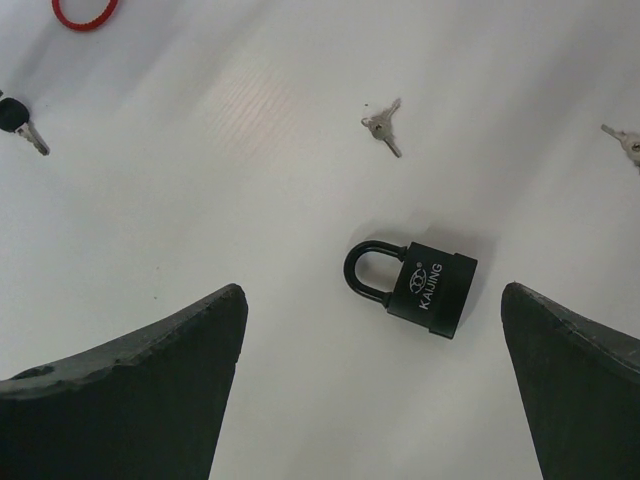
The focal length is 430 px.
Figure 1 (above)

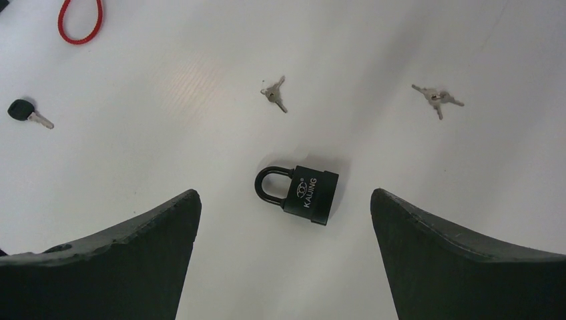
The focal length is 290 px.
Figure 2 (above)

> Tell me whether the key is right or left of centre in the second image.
Left
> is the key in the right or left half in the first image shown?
Left
